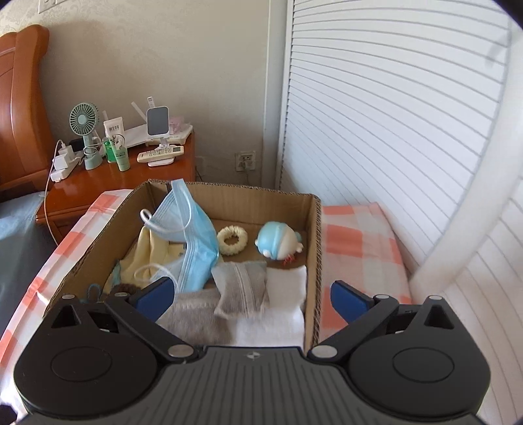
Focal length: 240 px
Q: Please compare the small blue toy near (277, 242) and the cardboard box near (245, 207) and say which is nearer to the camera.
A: the small blue toy
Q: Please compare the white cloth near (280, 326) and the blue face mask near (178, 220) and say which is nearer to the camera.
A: the white cloth
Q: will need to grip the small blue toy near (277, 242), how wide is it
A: ~4.9 cm
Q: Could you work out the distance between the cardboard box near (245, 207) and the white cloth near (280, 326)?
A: ~17.7 cm
